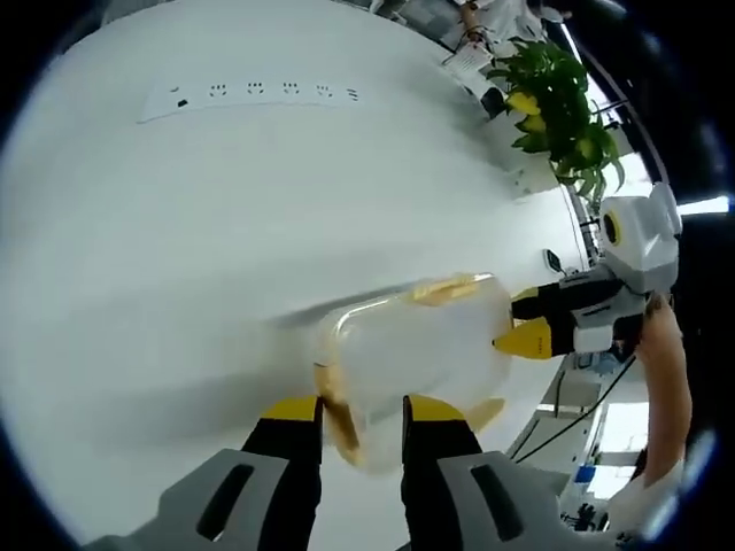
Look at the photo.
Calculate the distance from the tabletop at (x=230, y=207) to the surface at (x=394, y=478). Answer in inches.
11.7in
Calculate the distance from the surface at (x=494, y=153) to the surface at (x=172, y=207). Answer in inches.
22.5in
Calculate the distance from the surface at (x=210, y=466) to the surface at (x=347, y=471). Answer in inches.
6.8in
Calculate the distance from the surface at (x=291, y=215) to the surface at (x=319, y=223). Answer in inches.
1.0in
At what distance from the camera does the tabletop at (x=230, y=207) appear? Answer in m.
0.164m
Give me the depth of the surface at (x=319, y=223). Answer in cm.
19.9cm
